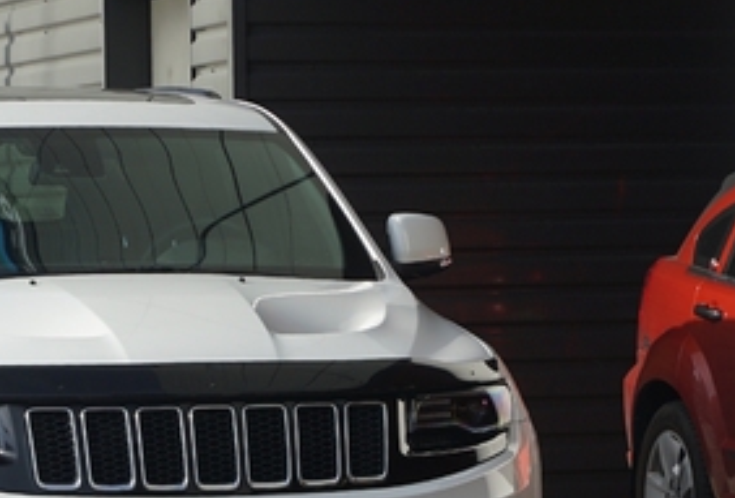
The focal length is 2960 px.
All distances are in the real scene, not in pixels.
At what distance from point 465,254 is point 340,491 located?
18.7 ft

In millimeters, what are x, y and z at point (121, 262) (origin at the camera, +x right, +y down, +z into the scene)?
(-691, 36, 8291)

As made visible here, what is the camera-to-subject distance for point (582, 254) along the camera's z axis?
13106 millimetres

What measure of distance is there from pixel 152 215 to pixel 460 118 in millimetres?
4599

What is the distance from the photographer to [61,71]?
49.7 ft

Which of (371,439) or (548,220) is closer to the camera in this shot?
(371,439)

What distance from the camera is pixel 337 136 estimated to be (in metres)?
12.8

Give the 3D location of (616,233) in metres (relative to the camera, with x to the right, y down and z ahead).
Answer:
(1.10, -0.07, 13.16)

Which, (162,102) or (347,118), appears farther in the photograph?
(347,118)

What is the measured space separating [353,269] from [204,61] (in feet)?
15.5

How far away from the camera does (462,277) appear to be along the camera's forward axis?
12.9 m

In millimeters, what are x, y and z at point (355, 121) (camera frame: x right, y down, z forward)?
(-51, -551, 12834)

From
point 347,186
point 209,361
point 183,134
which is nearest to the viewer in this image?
point 209,361

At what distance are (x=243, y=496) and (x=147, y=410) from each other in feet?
1.04

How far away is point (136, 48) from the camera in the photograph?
14.4 meters

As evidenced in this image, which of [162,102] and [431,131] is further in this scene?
[431,131]

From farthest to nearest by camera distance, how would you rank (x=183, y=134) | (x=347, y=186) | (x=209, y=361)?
(x=347, y=186) > (x=183, y=134) > (x=209, y=361)

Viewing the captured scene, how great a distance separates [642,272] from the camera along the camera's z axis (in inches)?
521

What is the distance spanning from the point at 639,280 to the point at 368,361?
588 centimetres

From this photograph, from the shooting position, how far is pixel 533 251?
1303 centimetres

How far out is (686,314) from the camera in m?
11.3

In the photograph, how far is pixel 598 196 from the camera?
43.0 feet

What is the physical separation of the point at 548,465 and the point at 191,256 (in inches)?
192
